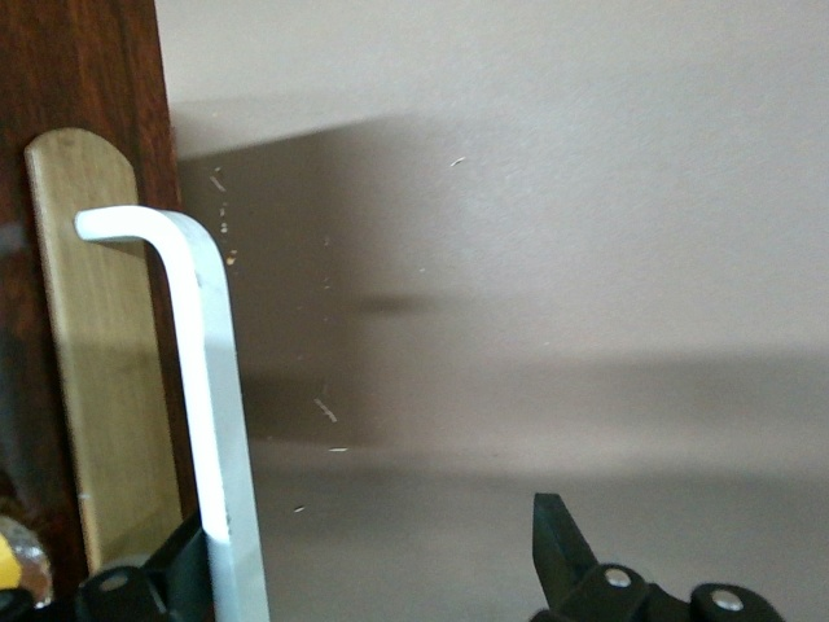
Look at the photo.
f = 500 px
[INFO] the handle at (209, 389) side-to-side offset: Left by 4 cm
